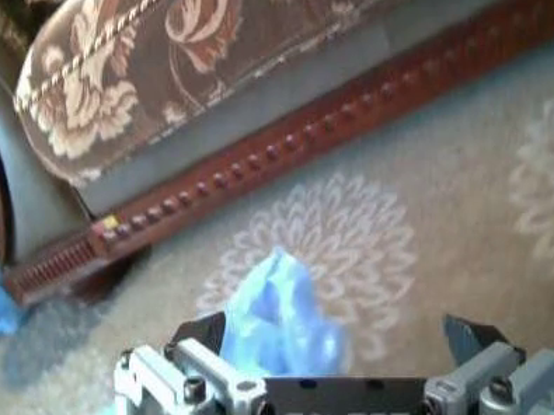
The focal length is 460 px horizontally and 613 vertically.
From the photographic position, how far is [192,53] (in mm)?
735

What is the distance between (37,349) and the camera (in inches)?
44.01

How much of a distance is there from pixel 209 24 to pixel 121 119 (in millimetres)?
202

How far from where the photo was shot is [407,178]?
0.859 m

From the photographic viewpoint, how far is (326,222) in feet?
2.954

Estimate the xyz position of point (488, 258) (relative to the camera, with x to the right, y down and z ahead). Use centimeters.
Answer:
(31.8, 5.8, 66.9)

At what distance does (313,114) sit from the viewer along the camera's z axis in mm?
863

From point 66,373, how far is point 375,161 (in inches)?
28.70

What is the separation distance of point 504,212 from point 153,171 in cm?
65.6

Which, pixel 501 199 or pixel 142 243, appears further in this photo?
pixel 142 243

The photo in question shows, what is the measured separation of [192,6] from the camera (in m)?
0.709

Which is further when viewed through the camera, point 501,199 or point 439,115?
point 439,115

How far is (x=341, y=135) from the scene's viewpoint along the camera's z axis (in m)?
0.868

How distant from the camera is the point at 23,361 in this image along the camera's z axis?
111.8 cm

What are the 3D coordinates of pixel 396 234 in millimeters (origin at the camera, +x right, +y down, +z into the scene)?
(208, 35, 786)

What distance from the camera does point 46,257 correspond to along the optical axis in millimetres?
1022

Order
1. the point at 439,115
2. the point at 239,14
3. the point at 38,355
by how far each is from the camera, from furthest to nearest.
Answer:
the point at 38,355
the point at 439,115
the point at 239,14

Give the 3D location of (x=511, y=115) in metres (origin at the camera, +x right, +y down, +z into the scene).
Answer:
(0.437, -0.128, 0.818)

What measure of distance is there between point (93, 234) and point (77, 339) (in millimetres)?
200

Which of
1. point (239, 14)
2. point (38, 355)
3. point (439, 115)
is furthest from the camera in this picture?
point (38, 355)

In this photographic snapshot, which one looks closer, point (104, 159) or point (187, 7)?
point (187, 7)

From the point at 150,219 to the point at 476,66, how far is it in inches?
26.88

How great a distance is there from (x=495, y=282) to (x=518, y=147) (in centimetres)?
22.8
